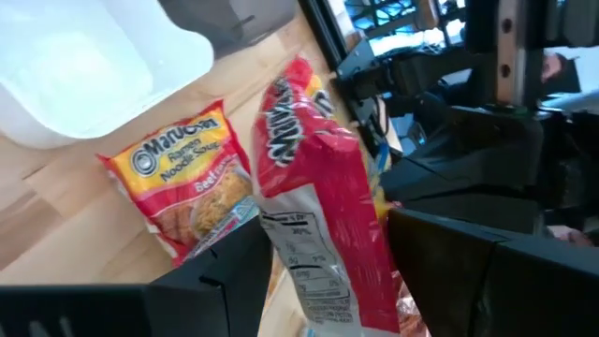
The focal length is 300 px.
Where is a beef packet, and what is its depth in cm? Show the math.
Location: (313, 192)
Edges: (261, 220), (372, 190)
Size in pixels = √((372 − 261)² + (220 − 190)²) = 115 px
Actual size ≈ 3.2 cm
Depth = focal length × actual size ÷ size in pixels = 300 × 3.2 ÷ 115 = 8.3 cm
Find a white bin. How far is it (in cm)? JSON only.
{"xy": [98, 56], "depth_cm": 24.6}
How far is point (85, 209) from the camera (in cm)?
22.9
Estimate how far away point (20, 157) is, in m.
0.20
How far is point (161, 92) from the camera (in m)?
0.27
